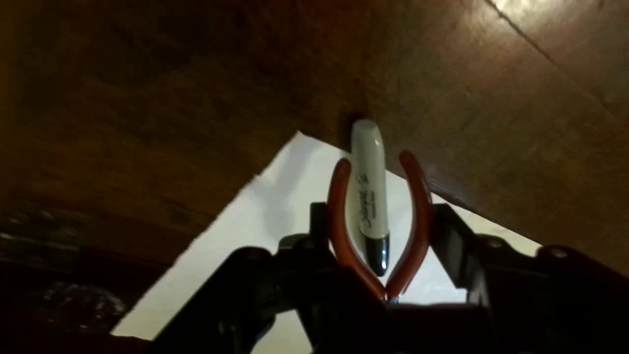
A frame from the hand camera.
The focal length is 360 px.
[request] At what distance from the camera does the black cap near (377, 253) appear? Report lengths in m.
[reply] Maybe 0.253 m.
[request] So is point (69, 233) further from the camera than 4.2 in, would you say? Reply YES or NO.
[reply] YES
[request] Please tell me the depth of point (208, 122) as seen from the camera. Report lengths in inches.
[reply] Estimated at 7.5 in.
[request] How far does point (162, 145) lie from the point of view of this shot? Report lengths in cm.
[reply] Point (162, 145) sits about 19.6 cm away.
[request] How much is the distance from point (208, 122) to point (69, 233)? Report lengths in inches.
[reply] I'd say 4.9 in.
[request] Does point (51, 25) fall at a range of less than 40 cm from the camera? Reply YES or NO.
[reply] YES
